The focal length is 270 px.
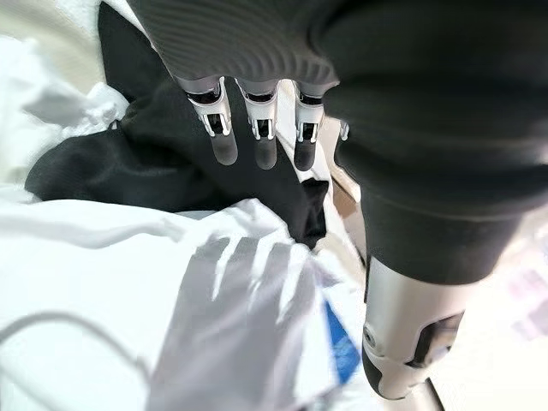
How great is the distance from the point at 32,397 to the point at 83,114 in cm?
19.3

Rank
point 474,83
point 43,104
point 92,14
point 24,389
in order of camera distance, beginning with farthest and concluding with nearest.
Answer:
point 92,14 → point 43,104 → point 24,389 → point 474,83

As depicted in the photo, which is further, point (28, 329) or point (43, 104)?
point (43, 104)

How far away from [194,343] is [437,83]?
162 mm

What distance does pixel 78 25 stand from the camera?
272 millimetres

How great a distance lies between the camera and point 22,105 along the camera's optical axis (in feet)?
0.571

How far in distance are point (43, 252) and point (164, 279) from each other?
61mm

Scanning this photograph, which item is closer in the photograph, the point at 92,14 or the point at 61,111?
the point at 61,111

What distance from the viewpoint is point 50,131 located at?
18.0 cm

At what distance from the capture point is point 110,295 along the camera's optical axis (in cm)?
14.6

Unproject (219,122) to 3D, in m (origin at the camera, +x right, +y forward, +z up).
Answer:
(-0.031, 0.136, 0.051)

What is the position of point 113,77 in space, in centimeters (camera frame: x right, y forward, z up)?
(-16.9, 26.9, 14.6)

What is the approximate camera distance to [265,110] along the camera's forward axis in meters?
0.140

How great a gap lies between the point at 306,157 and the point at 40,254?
15.3cm

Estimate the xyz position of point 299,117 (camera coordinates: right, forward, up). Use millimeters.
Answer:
(10, 143, 56)

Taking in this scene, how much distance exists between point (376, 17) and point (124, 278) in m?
0.163

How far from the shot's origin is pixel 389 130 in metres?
0.049

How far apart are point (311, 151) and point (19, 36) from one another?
0.814ft

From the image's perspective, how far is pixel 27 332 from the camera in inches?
4.76

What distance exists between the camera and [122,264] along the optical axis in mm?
152

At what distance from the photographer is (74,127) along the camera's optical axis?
0.647 ft

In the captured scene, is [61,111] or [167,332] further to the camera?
[61,111]

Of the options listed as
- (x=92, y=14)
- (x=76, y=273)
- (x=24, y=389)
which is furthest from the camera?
(x=92, y=14)
